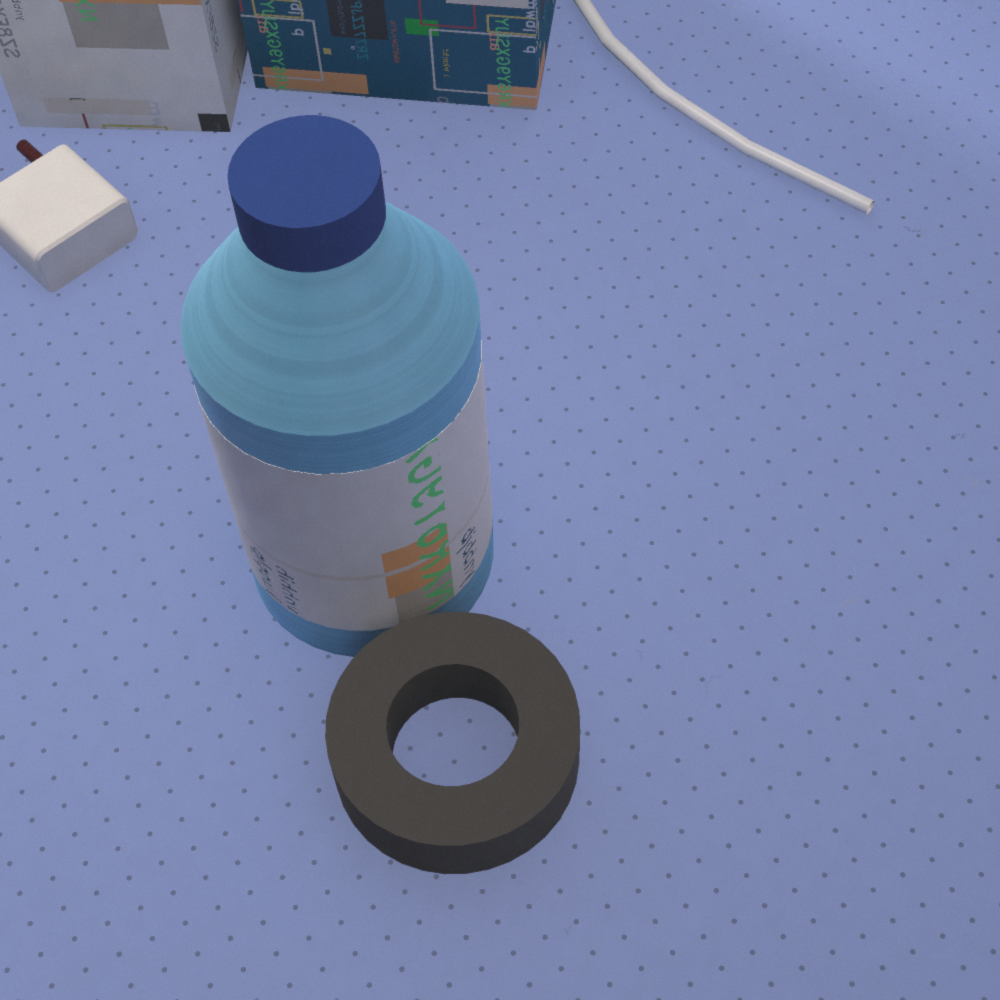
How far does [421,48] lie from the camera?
0.516m

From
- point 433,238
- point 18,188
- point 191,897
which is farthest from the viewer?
point 18,188

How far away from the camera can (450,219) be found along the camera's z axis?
508 millimetres

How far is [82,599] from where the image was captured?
440 millimetres

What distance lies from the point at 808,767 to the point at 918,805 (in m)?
0.028

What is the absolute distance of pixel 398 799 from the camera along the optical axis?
386mm

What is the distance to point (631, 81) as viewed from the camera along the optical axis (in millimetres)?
538

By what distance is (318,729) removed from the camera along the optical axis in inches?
16.43

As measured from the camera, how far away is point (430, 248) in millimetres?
352

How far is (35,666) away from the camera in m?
0.429

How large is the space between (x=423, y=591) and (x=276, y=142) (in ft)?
0.411

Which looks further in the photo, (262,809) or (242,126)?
(242,126)

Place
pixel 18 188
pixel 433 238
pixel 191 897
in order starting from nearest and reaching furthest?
pixel 433 238 → pixel 191 897 → pixel 18 188

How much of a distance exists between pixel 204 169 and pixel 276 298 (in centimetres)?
20.6

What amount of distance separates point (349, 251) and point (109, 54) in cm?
21.9

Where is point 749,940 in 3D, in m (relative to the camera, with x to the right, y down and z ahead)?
(0.058, 0.103, 0.385)

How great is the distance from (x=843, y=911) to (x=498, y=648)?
0.103 meters

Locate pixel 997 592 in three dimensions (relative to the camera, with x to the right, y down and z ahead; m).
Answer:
(0.130, 0.024, 0.433)

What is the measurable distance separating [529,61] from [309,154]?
20.6cm

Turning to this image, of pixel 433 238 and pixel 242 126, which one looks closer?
pixel 433 238

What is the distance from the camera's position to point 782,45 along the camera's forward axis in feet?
1.788

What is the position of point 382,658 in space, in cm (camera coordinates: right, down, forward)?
(-2.9, 3.9, 40.6)
